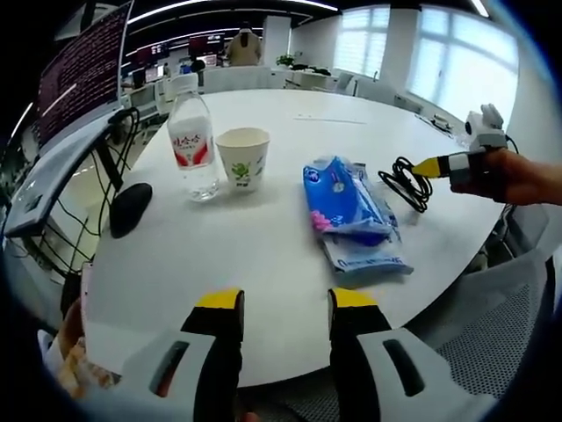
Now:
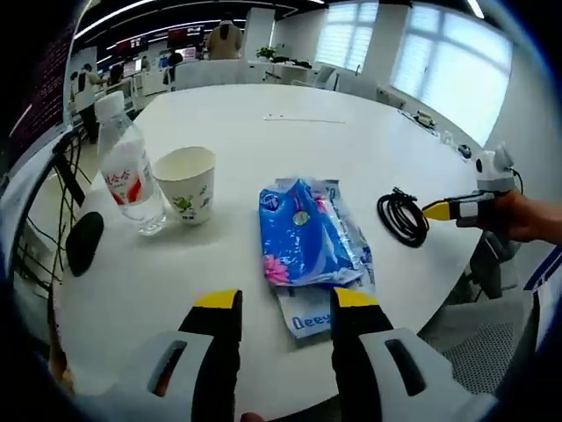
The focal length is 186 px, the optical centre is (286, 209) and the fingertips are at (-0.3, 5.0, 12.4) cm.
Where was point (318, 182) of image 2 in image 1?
[349, 163]
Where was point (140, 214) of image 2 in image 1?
[198, 180]
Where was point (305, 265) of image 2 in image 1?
[344, 220]
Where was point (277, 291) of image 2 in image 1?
[324, 239]
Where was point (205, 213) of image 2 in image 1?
[257, 182]
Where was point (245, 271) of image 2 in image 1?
[293, 228]
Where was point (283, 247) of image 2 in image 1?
[325, 208]
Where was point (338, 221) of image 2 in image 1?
[367, 194]
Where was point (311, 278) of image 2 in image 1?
[352, 227]
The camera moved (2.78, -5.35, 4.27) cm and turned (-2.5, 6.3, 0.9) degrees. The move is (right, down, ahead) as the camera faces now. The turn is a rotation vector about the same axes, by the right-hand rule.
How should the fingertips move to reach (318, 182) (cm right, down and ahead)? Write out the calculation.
Same point in image 1: (349, 163)
Lens distortion: too large to triangulate
Depth by eye ≈ 27.2 cm
Right of the camera ≈ 4.8 cm
Down from the camera ≈ -4.1 cm
Offset = (right, down, depth) − fingertips = (4.8, -4.1, 27.2) − (-0.3, 5.0, 12.4) = (5.1, -9.1, 14.8) cm
Between the fingers? no
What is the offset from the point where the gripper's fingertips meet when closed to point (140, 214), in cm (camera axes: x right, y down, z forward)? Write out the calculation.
Same point in image 1: (198, 180)
Lens distortion: too large to triangulate
Depth by eye ≈ 16.3 cm
Right of the camera ≈ -16.5 cm
Down from the camera ≈ 0.6 cm
Offset = (right, down, depth) − fingertips = (-16.5, 0.6, 16.3) − (-0.3, 5.0, 12.4) = (-16.2, -4.4, 3.9) cm
Between the fingers? no
